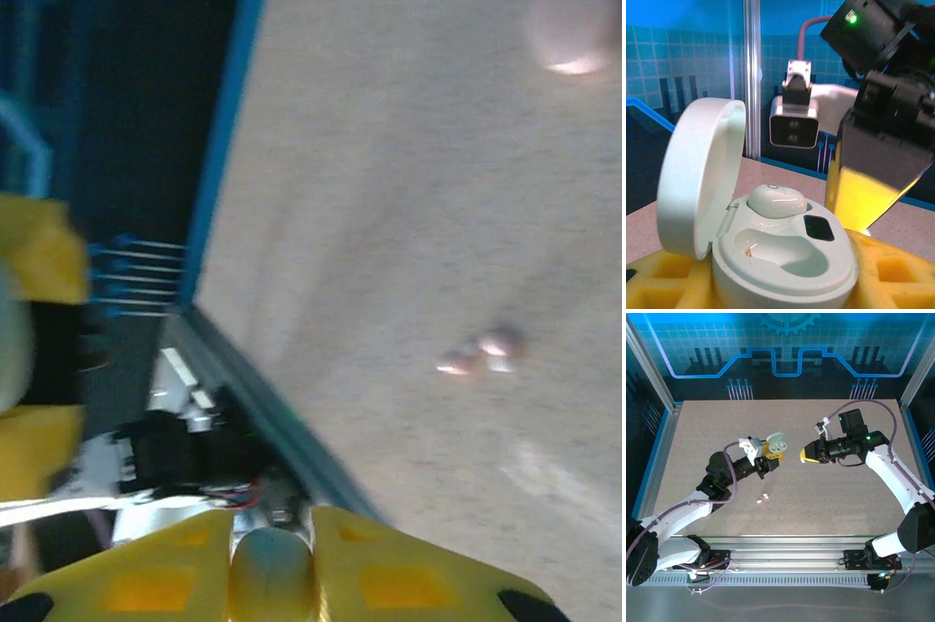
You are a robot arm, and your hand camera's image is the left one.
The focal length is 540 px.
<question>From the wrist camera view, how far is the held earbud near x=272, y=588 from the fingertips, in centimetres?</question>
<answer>1.3 centimetres</answer>
